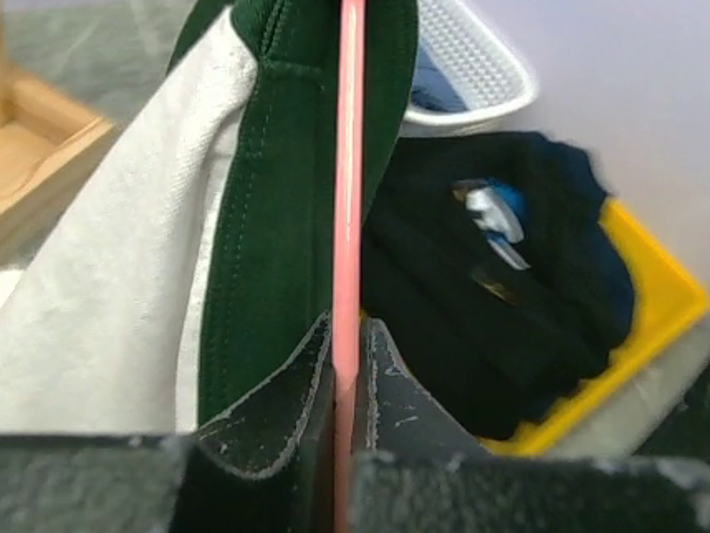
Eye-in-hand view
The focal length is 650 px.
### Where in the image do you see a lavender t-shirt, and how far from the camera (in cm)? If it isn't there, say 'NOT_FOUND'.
NOT_FOUND

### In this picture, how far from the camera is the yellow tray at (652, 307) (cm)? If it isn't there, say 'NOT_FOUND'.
The camera is 67.4 centimetres from the yellow tray at (652, 307).

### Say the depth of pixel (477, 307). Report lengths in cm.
The camera is 50.1 centimetres from pixel (477, 307).

